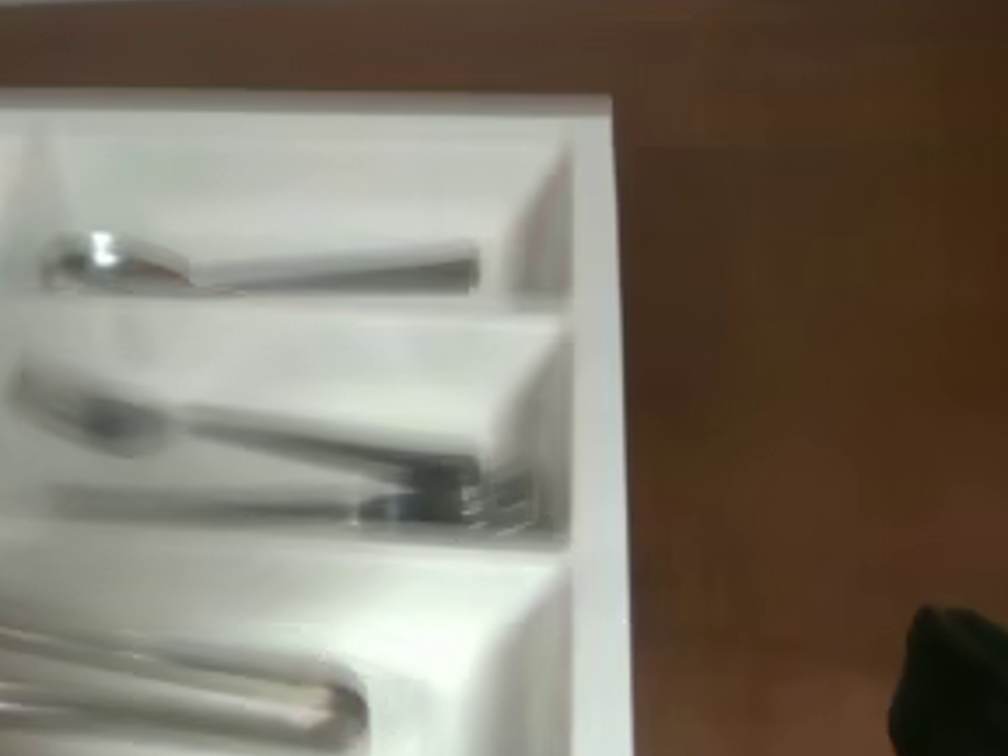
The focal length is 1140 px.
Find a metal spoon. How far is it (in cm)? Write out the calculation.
Location: (96, 260)
Edges: (43, 261), (477, 274)
Apparent span = √((477 - 43)² + (274 - 261)²) = 434 px
True span ≈ 19.1 cm
Distance from the camera = focal length · true span / apparent span = 1140 · 19.1 / 434 = 50.2 cm
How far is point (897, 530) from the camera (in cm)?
40.9
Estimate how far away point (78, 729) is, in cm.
38.1
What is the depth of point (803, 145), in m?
0.554
